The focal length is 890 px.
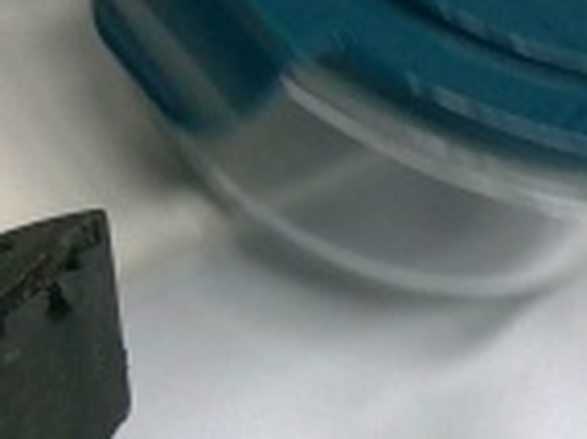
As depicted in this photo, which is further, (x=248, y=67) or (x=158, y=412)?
(x=158, y=412)

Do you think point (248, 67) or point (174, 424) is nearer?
point (248, 67)

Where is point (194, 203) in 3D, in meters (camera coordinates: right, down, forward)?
(-0.020, -0.004, 0.198)

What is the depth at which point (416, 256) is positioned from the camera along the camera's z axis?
7.77 inches

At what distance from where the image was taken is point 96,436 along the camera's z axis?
0.272 ft

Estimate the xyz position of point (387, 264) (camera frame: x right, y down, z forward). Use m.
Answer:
(0.021, 0.010, 0.197)

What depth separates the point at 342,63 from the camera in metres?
0.149

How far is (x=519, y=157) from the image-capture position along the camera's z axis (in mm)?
151

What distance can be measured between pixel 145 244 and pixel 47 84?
1.61 inches

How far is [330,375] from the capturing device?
0.192 metres

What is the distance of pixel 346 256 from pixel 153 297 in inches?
1.59

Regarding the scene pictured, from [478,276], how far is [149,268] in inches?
2.92

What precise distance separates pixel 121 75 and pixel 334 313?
2.79 inches

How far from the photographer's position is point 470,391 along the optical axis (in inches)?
7.80

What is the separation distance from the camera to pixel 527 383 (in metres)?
0.204

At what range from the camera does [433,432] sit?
18.9cm

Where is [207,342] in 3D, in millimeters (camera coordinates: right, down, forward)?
(-17, 25, 189)

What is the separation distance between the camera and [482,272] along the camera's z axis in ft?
0.685

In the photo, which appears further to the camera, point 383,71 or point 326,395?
point 326,395

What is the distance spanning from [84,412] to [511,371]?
143 mm
